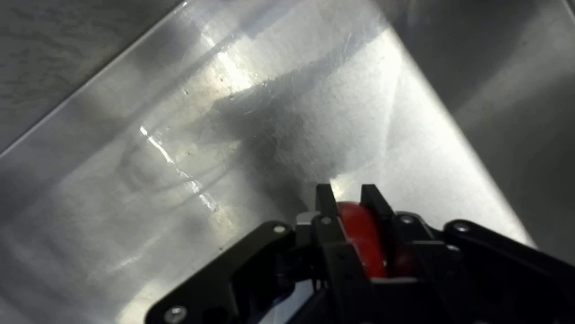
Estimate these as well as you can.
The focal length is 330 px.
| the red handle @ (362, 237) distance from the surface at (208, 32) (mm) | 147 |
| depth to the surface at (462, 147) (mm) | 219 |
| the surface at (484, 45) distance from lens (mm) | 208 |
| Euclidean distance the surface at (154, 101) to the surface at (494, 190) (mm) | 231 |
